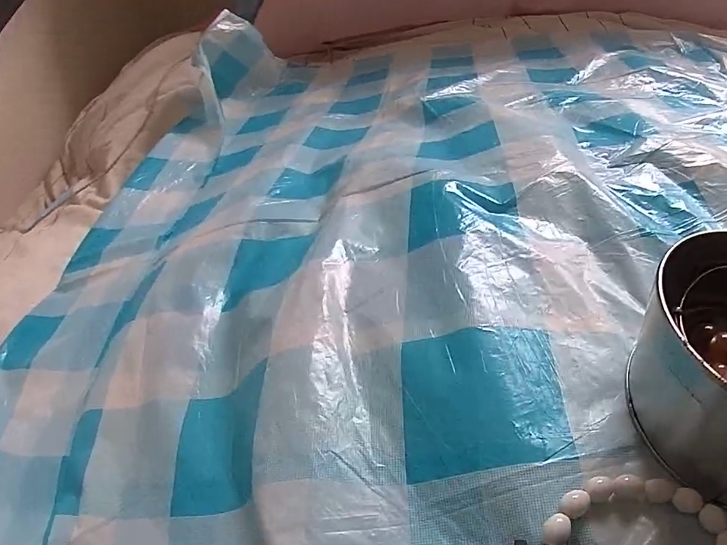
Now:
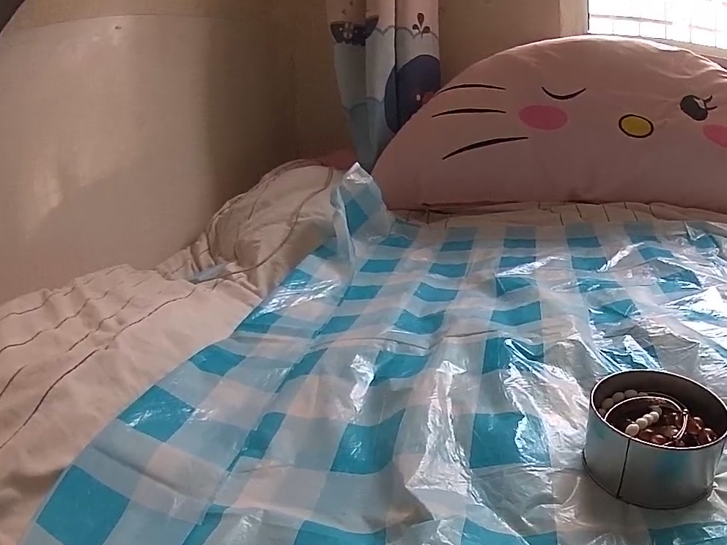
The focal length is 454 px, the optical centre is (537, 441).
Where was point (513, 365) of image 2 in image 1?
[465, 228]
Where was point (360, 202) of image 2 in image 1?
[236, 54]
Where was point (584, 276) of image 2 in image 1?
[551, 89]
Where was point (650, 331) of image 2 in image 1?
[683, 158]
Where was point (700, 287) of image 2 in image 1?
[721, 104]
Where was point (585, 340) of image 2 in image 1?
[583, 173]
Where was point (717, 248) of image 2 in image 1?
[717, 63]
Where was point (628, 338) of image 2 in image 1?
[649, 169]
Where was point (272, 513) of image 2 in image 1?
out of view
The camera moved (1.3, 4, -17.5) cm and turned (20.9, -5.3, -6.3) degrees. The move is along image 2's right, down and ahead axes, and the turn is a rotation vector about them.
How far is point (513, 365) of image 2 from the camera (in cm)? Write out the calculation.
In image 1: (465, 228)
Lens distortion: too large to triangulate
Depth by eye ≈ 38.9 cm
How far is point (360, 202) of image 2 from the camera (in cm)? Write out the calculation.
In image 1: (236, 54)
Lens distortion: too large to triangulate
Depth by eye ≈ 67.2 cm
